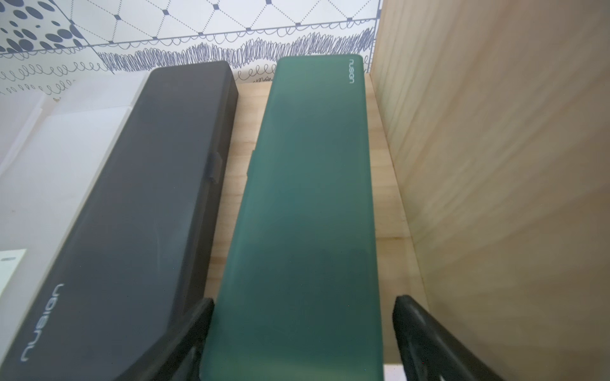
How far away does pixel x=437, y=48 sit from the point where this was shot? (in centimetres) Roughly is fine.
9 cm
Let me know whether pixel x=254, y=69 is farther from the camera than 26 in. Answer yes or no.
No
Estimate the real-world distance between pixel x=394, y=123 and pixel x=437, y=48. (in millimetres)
55 mm
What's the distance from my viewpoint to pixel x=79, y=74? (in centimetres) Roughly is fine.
35 cm
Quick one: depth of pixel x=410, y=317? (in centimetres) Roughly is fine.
8 cm
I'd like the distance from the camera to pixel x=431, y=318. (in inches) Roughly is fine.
3 in
